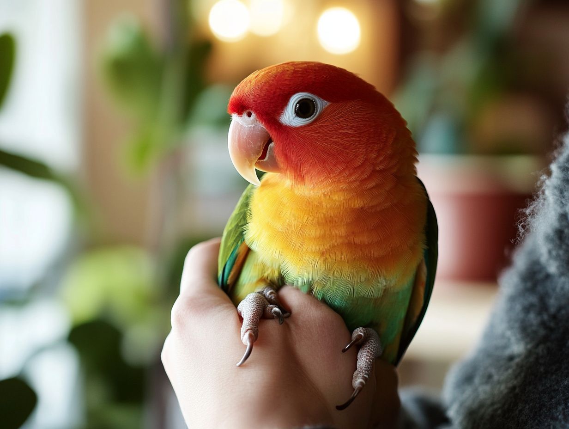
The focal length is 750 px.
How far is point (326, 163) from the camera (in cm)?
29.0
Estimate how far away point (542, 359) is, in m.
0.285
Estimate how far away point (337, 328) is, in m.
0.271
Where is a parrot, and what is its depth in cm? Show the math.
Pixel: (329, 210)
Opposite edges: (286, 64), (368, 377)
Apparent size = sqrt((368 - 286)^2 + (377 - 64)^2) = 324 px
True size ≈ 12.4 cm
Distance = focal length * true size / apparent size = 750 * 12.4 / 324 = 28.7 cm
